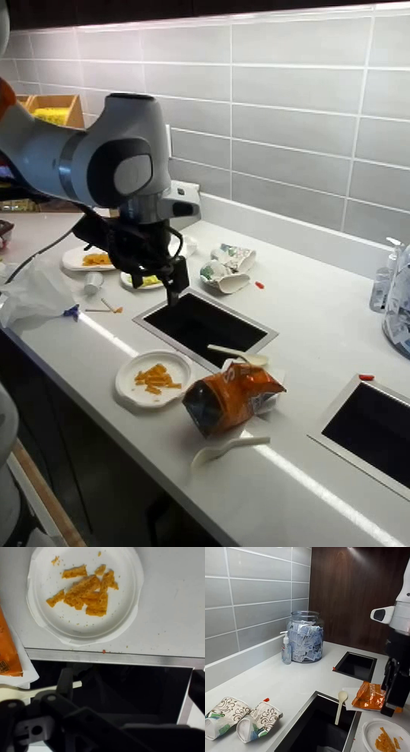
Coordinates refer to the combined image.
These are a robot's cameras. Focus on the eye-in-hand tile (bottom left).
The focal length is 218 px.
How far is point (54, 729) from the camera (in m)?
0.116
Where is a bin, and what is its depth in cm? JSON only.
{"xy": [117, 658], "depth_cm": 32.9}
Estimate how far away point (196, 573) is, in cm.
28.7
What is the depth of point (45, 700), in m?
0.112
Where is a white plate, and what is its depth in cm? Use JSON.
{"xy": [122, 608], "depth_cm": 29.5}
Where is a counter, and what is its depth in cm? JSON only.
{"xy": [195, 600], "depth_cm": 30.1}
